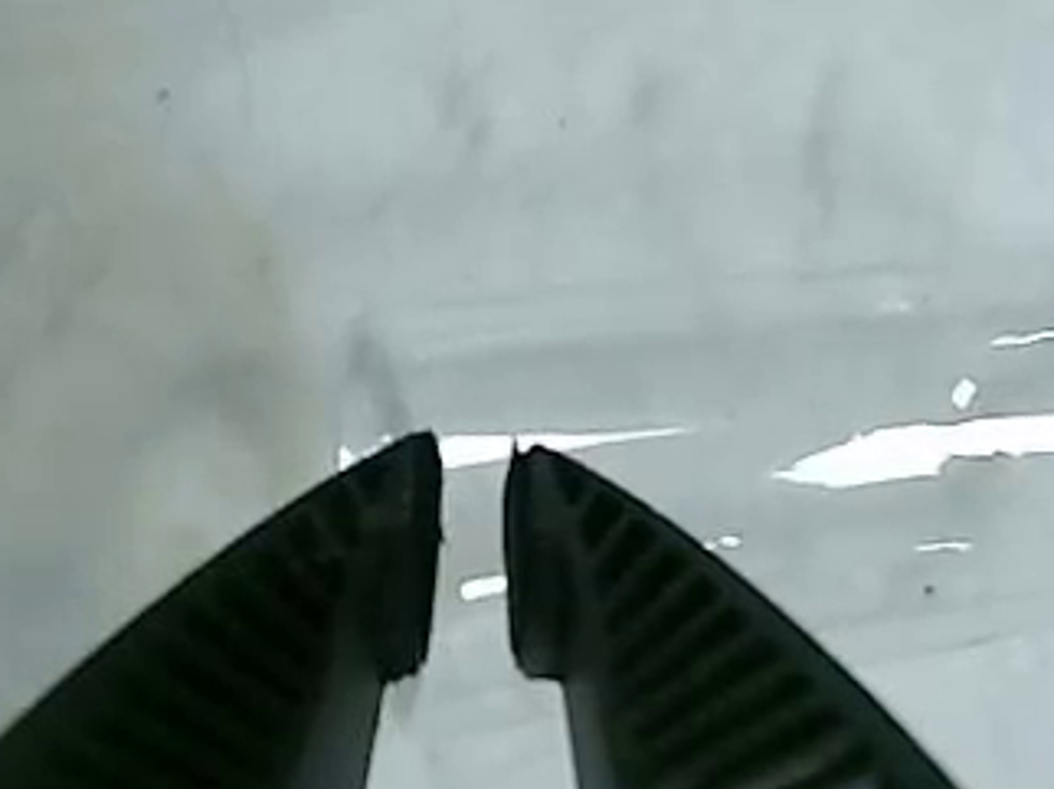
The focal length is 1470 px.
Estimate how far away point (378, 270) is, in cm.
19.3
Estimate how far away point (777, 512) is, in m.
0.206
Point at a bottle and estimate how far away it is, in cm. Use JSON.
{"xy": [944, 456], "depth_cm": 21.5}
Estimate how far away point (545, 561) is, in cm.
12.8
